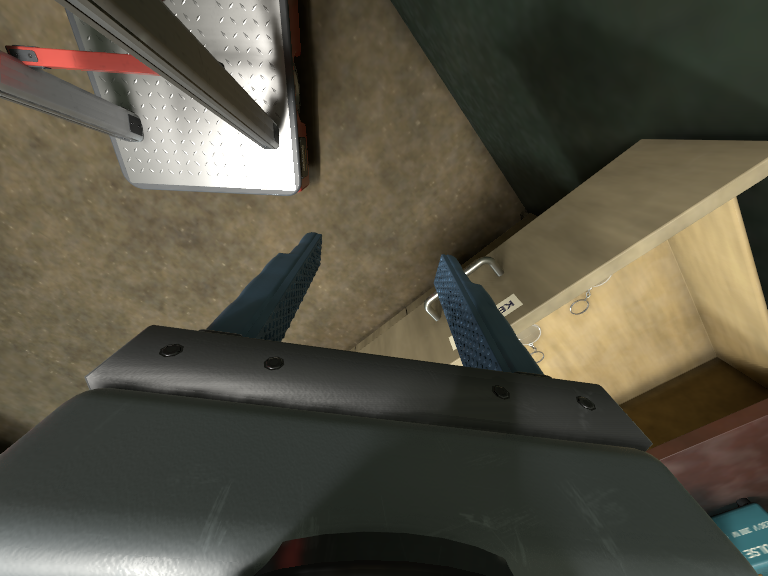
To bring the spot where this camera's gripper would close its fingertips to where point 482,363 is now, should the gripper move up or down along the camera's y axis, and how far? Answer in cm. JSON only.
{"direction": "down", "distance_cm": 5.1}

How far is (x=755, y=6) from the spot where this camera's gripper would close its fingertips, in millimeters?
351

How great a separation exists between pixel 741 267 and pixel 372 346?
1.642ft

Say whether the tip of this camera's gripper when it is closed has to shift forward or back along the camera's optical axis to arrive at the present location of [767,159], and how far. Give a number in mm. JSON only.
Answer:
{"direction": "forward", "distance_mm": 45}

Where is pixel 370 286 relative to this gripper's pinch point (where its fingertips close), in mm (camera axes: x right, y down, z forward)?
(-58, 14, 1089)

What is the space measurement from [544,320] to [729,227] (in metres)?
0.240

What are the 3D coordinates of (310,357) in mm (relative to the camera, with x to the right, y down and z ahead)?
(-19, 18, 74)

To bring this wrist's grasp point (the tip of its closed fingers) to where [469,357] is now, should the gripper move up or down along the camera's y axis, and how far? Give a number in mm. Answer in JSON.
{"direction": "down", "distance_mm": 52}

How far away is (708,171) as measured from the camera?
283 mm

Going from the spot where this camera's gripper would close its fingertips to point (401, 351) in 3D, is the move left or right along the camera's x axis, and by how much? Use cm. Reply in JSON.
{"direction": "right", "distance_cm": 3.0}

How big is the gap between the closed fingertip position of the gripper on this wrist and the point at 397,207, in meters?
0.975

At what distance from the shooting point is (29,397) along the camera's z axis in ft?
5.043

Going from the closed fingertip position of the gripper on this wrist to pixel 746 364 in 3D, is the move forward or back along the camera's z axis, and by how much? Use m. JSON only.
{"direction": "forward", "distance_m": 0.275}

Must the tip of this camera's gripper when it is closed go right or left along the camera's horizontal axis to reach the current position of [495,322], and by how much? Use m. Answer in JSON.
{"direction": "right", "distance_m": 0.053}

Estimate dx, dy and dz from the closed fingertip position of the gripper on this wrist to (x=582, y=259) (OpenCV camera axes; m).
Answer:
(0.223, -0.011, 0.111)

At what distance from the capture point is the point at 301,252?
0.529 ft

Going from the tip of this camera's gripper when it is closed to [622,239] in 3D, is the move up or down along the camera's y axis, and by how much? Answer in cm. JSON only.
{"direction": "up", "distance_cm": 3.0}

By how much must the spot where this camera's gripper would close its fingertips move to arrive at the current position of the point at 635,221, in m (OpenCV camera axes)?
(0.269, -0.050, 0.096)

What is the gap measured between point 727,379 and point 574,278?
0.499 meters

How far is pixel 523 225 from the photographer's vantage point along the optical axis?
105.2 cm
